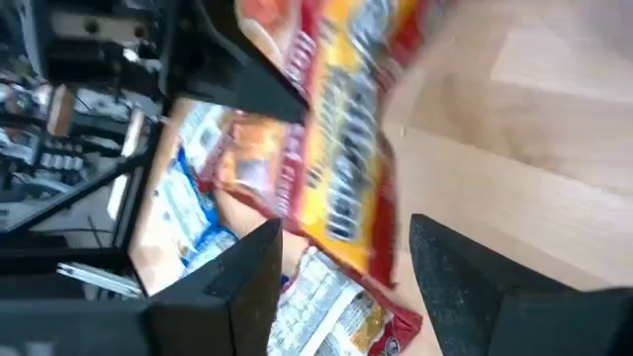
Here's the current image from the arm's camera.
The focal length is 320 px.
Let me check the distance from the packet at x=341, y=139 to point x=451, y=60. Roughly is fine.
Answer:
The actual distance between the packet at x=341, y=139 and point x=451, y=60 is close to 158 mm.
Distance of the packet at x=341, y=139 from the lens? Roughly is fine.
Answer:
In camera coordinates, the packet at x=341, y=139 has a depth of 140 mm.
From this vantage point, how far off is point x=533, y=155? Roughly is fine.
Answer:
In camera coordinates, point x=533, y=155 has a depth of 201 mm.
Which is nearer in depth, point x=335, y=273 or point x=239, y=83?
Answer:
Of the two, point x=335, y=273 and point x=239, y=83, the one nearest the camera is point x=239, y=83.
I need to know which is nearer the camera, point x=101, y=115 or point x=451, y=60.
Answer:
Comparing point x=101, y=115 with point x=451, y=60, the nearer to the camera is point x=451, y=60.
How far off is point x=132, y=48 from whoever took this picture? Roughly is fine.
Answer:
From the look of it, point x=132, y=48 is 157 mm from the camera.
